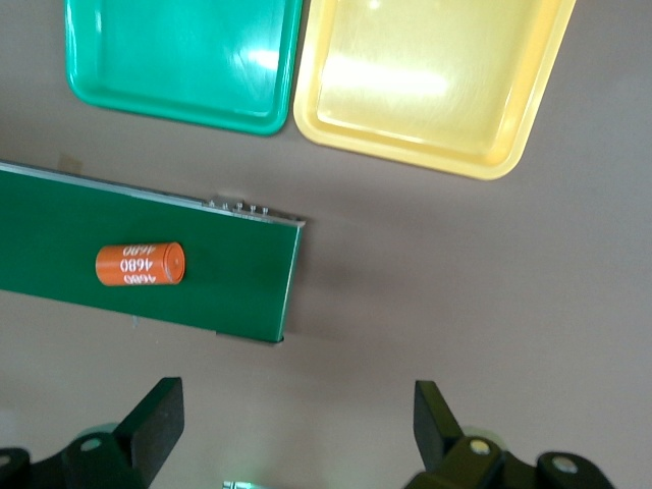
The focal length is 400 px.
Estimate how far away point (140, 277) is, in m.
0.435
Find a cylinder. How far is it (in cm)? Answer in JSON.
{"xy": [140, 264], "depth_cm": 43.1}
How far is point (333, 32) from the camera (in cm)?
44.0
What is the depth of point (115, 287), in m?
0.467
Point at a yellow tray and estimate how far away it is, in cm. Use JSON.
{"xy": [437, 82], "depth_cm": 45.2}
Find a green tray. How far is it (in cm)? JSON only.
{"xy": [182, 61], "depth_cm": 45.5}
